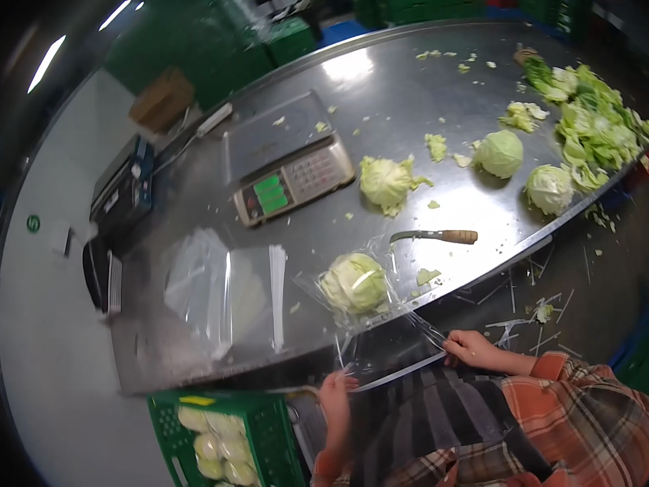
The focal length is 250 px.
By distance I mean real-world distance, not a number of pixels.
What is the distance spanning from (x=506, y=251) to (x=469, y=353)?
267 mm

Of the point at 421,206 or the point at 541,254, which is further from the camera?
the point at 541,254

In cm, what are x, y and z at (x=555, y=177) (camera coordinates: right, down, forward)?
(51.7, -15.6, 36.6)

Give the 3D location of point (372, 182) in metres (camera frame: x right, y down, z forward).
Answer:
(0.106, -0.135, 0.536)

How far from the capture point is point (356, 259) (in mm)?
461

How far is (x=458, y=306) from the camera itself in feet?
3.724

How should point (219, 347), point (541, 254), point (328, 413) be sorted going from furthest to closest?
point (541, 254)
point (219, 347)
point (328, 413)

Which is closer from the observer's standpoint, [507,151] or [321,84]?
[507,151]

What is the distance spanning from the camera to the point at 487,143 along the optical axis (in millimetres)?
468

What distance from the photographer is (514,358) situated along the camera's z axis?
0.293 metres

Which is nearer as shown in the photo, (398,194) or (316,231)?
(398,194)

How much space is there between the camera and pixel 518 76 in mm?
588

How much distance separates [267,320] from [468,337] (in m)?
0.462

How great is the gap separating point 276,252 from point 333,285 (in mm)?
233

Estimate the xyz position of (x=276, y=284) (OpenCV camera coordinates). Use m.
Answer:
(-0.120, 0.102, 0.615)

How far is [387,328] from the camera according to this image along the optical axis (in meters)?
1.119

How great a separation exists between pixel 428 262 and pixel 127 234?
1339 mm

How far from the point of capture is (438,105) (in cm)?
65.4

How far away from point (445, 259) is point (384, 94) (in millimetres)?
594

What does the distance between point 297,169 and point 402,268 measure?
14.34 inches

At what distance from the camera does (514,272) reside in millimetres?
1066

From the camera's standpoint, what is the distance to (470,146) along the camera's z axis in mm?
572

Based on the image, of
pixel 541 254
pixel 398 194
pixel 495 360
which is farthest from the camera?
pixel 541 254
